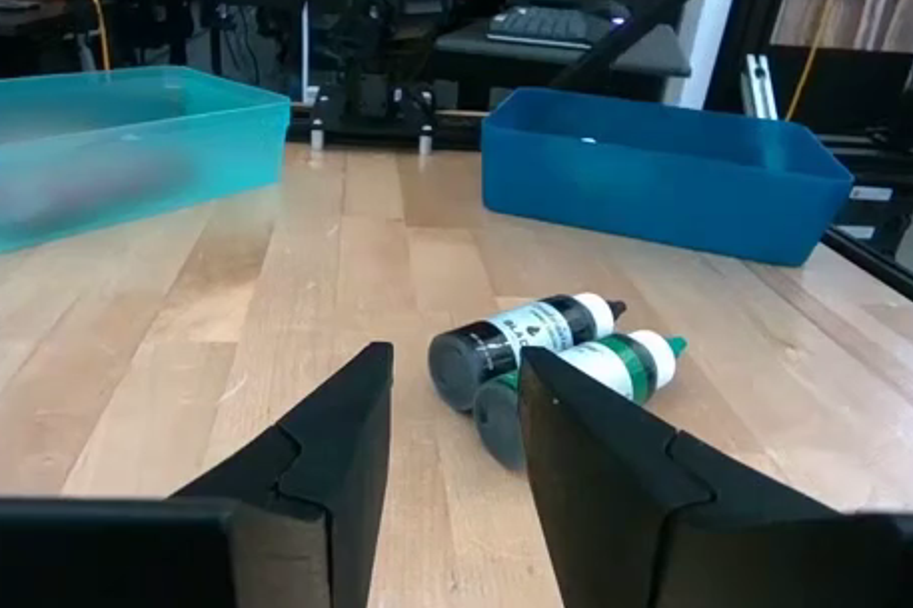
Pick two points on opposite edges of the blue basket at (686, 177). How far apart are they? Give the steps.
True size ≈ 24.6 cm
Edges: (481, 139), (841, 204)
Apparent size = sqrt((841 - 481)^2 + (204 - 139)^2) = 366 px
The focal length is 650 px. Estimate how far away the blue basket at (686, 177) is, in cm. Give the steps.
Distance from the camera = focal length * true size / apparent size = 650 * 24.6 / 366 = 43.7 cm
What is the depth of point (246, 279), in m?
0.39
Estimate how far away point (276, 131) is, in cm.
52.2
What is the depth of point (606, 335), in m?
0.30
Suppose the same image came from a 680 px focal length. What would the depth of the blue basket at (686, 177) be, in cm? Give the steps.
Distance from the camera = focal length * true size / apparent size = 680 * 24.6 / 366 = 45.7 cm
